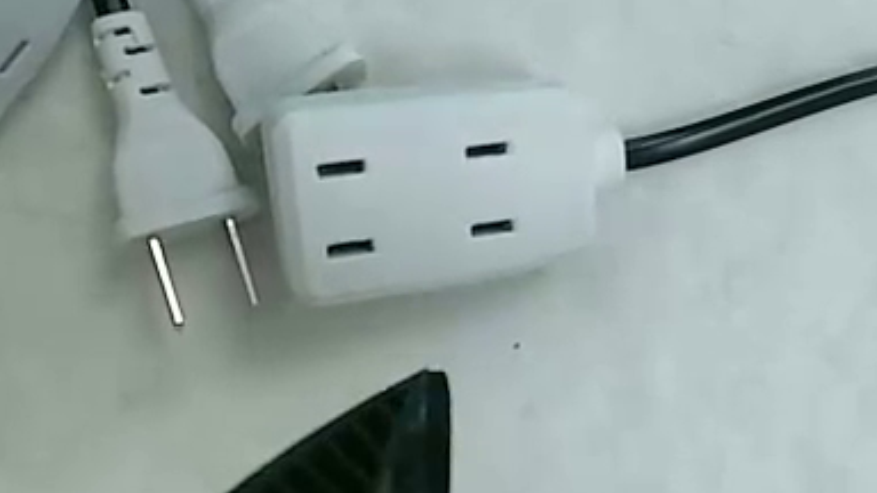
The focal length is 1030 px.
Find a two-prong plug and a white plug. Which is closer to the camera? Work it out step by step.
Two-prong plug: at (179, 188), depth ~ 17.8 cm
White plug: at (407, 190), depth ~ 15.5 cm
Comparison: 15.5 < 17.8
Closer to the camera: white plug
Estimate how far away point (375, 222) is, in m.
0.155
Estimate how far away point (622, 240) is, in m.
0.183
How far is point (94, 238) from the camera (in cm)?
18.3
